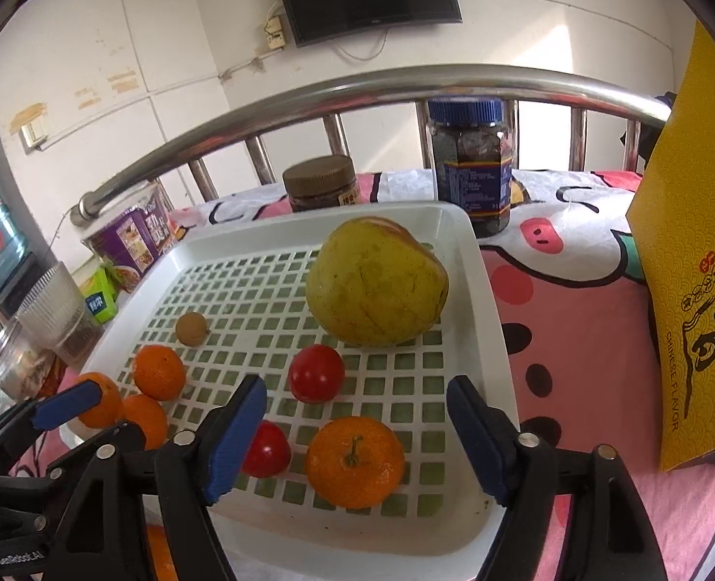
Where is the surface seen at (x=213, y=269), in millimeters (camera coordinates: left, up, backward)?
(147, 22, -278)

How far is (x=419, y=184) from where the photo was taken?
1.131 feet

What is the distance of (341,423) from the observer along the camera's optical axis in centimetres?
10.7

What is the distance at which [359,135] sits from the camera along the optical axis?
1.36 m

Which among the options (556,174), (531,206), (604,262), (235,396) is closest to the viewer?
(235,396)

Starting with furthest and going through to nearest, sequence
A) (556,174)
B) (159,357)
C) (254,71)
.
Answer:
(254,71)
(556,174)
(159,357)

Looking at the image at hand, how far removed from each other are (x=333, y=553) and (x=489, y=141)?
10.24 inches

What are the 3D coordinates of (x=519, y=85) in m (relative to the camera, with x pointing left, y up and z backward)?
(-0.233, 0.297, -0.304)

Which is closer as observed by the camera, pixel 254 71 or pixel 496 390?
pixel 496 390

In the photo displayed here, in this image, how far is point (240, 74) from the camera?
114.6 centimetres

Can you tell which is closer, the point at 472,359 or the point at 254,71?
the point at 472,359

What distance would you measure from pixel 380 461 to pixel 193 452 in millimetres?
66

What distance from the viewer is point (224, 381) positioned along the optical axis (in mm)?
170

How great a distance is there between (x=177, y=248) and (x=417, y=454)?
0.31 metres

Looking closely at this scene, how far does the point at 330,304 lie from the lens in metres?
0.14

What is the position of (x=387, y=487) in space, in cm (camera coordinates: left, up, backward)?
(-1.1, -7.4, -9.4)

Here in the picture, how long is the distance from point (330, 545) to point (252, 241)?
0.26 metres

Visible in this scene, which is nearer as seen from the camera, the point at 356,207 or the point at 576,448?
the point at 576,448

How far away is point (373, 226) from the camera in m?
0.14

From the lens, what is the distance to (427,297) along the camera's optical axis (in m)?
0.14

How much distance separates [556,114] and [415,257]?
1.57 m

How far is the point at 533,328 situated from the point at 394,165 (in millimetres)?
1450

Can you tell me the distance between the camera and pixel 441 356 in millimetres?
155
